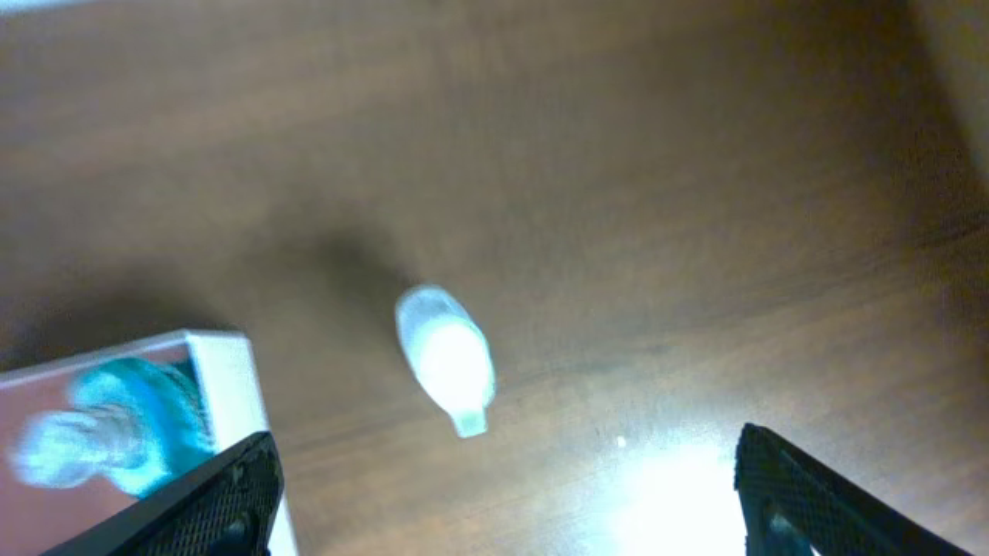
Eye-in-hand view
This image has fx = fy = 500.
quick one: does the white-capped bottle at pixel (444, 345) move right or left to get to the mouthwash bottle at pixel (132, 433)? Left.
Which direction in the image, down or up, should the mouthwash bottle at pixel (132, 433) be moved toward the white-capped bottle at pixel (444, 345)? Up.
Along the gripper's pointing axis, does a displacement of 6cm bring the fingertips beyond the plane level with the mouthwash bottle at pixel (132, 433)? No.
